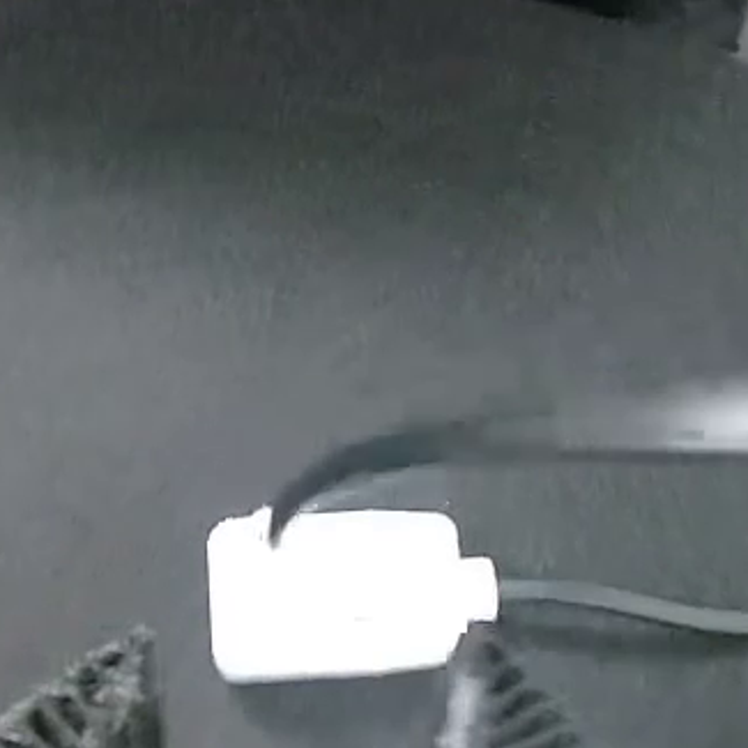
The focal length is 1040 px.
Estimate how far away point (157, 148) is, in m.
0.26
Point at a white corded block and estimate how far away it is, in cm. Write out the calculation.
Location: (362, 592)
Opposite edges: (209, 599), (497, 585)
Span in the image = sqrt((497 - 209)^2 + (599 - 585)^2) = 288 px
True span ≈ 5.7 cm
Distance from the camera = focal length * true span / span in the image = 1040 * 5.7 / 288 = 20.6 cm
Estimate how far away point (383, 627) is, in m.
0.20
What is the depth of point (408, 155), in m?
0.26
